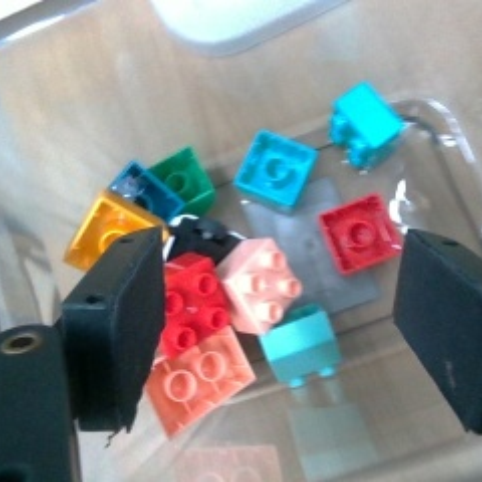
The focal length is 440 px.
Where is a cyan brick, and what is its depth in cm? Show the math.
Position in the image: (276, 171)
Endpoints: (261, 202), (288, 139)
Size in pixels = sqrt((288 - 261)^2 + (202 - 139)^2) = 69 px
True size ≈ 3.5 cm
Depth = focal length * true size / size in pixels = 440 * 3.5 / 69 = 22.3 cm
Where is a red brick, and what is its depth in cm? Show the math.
Position in the image: (358, 233)
Endpoints: (327, 247), (391, 222)
Size in pixels = sqrt((391 - 327)^2 + (247 - 222)^2) = 69 px
True size ≈ 3.3 cm
Depth = focal length * true size / size in pixels = 440 * 3.3 / 69 = 21.0 cm
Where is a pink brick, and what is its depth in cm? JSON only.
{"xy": [260, 284], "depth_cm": 19.0}
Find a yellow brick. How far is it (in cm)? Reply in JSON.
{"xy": [103, 229], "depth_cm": 18.1}
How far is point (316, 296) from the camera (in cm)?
23.1
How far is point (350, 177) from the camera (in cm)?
24.1
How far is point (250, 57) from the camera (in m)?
0.265
